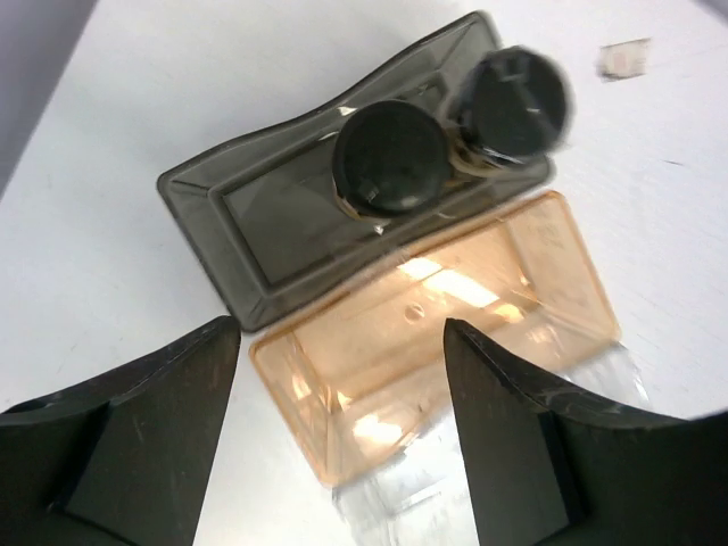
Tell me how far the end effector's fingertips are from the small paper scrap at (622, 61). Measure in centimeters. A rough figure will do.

Around 24cm, I'd say.

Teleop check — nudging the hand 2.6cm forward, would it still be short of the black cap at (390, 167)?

Yes

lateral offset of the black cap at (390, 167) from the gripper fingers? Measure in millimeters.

17mm right, approximately.

